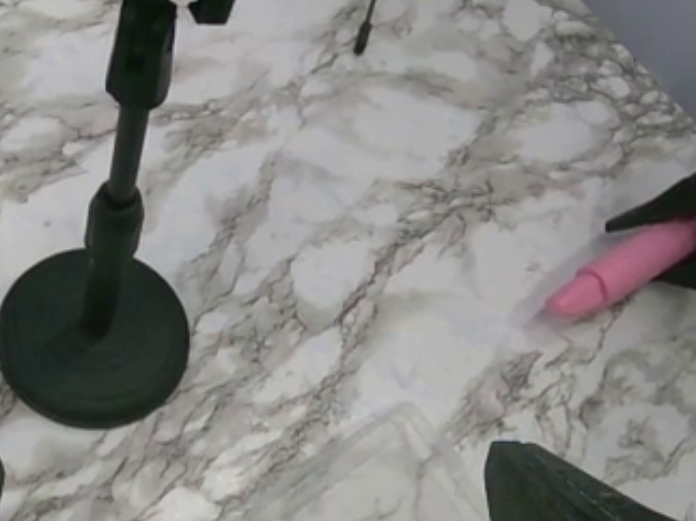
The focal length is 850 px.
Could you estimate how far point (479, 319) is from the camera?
581 mm

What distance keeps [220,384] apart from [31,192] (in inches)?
6.60

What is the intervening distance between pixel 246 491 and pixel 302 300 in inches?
5.22

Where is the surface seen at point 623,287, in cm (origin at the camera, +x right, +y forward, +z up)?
(18.5, 58.5, -1.9)

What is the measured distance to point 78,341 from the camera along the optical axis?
45.9 centimetres

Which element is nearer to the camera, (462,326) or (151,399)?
(151,399)

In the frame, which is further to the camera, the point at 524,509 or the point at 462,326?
the point at 462,326

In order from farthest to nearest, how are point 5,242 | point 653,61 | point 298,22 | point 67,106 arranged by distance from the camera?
point 653,61 > point 298,22 > point 67,106 > point 5,242

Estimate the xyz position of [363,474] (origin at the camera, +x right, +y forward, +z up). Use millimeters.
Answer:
(9, 495, -128)

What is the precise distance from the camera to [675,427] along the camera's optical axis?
59.3cm

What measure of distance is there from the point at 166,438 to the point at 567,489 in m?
0.381

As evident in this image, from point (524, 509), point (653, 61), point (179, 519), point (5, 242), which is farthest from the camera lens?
point (653, 61)

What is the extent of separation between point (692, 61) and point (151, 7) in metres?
0.636

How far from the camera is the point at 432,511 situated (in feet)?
1.638

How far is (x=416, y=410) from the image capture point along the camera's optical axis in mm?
530

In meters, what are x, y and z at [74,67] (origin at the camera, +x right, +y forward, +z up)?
(-0.184, 0.572, 0.129)

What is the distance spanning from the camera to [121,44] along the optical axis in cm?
27.7

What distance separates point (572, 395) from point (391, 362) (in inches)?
5.19

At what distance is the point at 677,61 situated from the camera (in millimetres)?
790

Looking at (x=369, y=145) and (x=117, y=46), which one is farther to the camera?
(x=369, y=145)

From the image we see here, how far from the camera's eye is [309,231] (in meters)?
0.570

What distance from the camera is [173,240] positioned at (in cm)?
53.2

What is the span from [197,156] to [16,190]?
12.1cm
